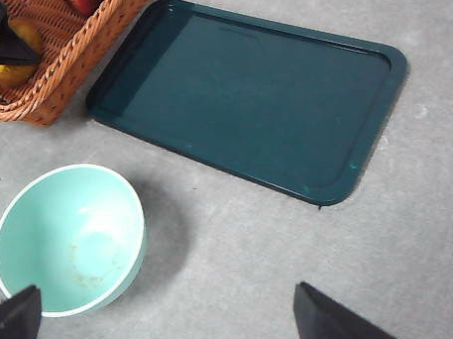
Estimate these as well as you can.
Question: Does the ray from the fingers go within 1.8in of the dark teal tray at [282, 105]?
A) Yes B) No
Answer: B) No

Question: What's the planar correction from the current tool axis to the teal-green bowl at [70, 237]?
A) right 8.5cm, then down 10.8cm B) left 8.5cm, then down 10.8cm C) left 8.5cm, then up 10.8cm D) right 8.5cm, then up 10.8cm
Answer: B) left 8.5cm, then down 10.8cm

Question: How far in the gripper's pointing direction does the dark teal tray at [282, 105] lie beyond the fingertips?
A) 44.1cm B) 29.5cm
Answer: B) 29.5cm

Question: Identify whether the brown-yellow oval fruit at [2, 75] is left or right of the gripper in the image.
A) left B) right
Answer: A) left

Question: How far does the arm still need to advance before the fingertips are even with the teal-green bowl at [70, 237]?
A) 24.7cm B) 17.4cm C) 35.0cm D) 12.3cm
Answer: A) 24.7cm

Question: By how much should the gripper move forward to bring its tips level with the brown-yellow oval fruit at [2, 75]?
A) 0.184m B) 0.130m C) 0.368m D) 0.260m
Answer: C) 0.368m

